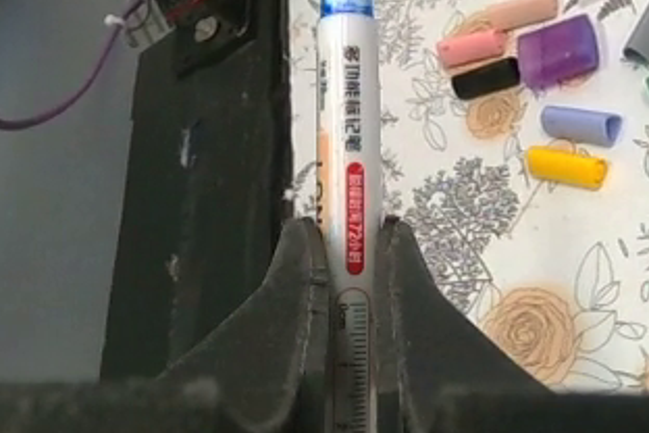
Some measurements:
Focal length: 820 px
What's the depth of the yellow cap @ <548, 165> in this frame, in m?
0.321 meters
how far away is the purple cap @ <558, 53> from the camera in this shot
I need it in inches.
13.3 inches
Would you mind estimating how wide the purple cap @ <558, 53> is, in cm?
2.3 centimeters
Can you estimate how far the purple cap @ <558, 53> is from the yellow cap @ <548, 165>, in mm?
49 millimeters
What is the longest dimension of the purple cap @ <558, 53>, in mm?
33 millimeters
